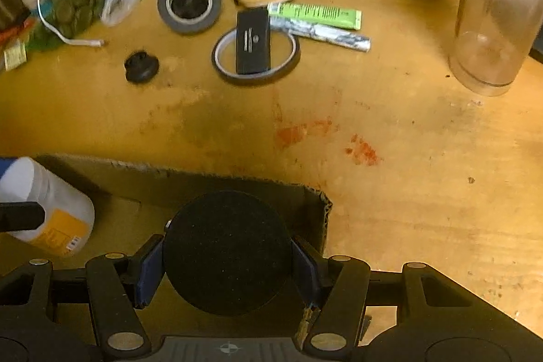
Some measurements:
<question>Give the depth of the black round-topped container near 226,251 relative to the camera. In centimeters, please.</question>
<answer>12.5 centimeters</answer>
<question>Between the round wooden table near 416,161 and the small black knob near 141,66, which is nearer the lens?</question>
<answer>The round wooden table</answer>
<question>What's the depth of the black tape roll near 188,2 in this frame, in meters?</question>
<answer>0.374 meters</answer>
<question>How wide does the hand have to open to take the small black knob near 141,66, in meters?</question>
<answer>0.038 meters</answer>
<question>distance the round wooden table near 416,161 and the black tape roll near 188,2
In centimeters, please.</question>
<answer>29.7 centimeters</answer>
